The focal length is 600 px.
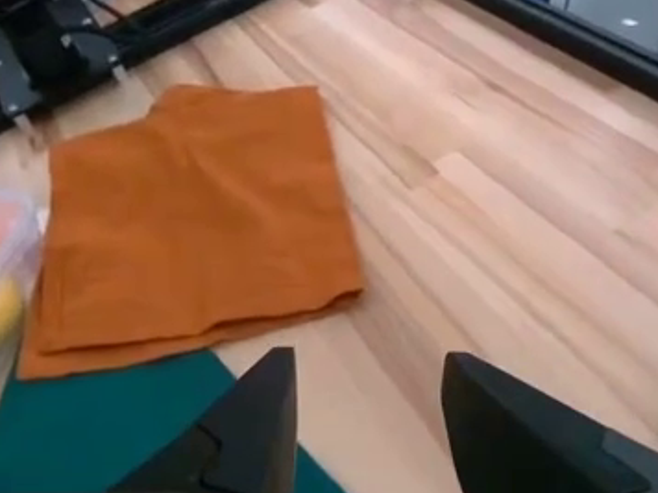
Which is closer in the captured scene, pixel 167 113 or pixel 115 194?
pixel 115 194

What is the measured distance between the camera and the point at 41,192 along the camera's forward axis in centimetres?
51.2

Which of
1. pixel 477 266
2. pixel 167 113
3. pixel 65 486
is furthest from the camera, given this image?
pixel 167 113

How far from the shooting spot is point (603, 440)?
72 millimetres

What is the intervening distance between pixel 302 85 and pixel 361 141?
0.102 meters

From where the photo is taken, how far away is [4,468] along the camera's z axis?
0.340 m

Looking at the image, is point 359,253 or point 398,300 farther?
point 359,253

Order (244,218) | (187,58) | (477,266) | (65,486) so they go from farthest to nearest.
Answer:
(187,58), (244,218), (477,266), (65,486)

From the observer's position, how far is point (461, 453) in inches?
3.82

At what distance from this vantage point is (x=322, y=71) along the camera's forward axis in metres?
0.555

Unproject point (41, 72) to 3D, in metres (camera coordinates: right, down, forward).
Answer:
(-0.284, -0.171, 0.587)

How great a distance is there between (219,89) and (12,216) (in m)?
0.222

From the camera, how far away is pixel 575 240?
378 millimetres

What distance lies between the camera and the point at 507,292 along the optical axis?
36.3 centimetres

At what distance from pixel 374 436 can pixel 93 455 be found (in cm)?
16.3

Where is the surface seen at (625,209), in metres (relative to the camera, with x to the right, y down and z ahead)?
(0.187, -0.023, 0.387)

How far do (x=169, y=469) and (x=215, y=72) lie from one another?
0.569 metres

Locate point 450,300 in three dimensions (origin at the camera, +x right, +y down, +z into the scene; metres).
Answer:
(0.073, 0.033, 0.367)

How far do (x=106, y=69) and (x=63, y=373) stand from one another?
0.344 metres

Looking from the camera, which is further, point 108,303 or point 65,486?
point 108,303

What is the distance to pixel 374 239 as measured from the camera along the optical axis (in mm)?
411

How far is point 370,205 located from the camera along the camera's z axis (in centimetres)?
43.1

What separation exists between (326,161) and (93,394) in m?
0.235
